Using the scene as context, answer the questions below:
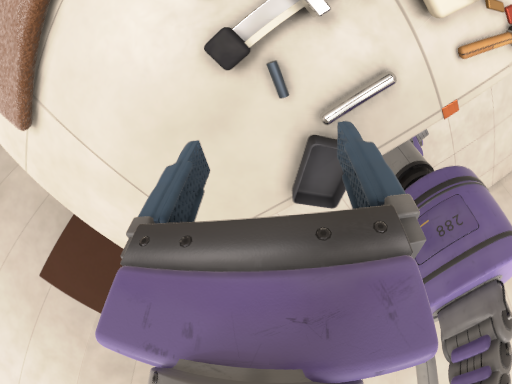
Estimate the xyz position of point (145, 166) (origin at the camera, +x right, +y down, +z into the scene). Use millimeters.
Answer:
(-226, -52, 410)

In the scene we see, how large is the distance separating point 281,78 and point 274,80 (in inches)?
0.40

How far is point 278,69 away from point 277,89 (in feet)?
0.097

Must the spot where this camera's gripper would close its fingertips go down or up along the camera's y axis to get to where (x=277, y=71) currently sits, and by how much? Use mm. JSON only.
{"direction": "up", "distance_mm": 131}

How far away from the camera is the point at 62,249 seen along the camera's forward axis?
1.058 metres

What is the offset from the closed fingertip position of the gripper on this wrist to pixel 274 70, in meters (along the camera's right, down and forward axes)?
(0.016, -0.132, 0.114)

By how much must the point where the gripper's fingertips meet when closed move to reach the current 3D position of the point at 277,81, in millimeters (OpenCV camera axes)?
(20, -120, 125)

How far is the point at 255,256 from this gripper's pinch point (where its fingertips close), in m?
0.103

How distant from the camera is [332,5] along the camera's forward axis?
20.3cm

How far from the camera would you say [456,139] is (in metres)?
1.000

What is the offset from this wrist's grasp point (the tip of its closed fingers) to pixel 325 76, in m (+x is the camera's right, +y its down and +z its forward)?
(0.091, -0.134, 0.126)

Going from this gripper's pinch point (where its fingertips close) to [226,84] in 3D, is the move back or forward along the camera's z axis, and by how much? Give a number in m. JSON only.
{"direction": "forward", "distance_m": 0.146}

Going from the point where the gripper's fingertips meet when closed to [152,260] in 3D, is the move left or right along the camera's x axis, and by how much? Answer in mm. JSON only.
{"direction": "left", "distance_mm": 43}

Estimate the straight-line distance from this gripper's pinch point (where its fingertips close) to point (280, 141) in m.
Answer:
0.215

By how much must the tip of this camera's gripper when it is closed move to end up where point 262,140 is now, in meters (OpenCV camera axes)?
(0.002, -0.054, 0.208)

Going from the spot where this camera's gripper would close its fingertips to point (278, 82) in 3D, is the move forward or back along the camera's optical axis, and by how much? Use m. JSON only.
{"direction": "forward", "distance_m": 0.126}

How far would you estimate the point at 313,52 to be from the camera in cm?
25.4

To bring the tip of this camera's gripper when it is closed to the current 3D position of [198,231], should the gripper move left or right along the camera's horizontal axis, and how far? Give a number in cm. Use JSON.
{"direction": "left", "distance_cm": 2.8}

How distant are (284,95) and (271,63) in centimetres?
5.0

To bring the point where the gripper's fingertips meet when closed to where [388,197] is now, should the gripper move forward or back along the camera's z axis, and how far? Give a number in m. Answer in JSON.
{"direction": "back", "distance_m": 0.075}
